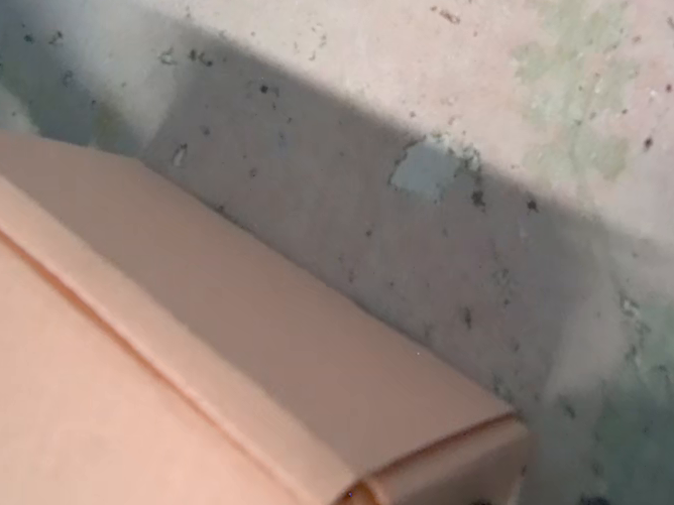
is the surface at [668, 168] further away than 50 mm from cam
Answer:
Yes.
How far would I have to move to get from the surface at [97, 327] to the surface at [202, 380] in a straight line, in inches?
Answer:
0.8 in.
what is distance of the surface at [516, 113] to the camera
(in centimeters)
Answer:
10.9 cm.
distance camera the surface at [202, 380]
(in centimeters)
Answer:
9.2 cm.
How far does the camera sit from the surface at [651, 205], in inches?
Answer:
3.7 in.
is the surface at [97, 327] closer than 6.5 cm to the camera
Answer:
No.
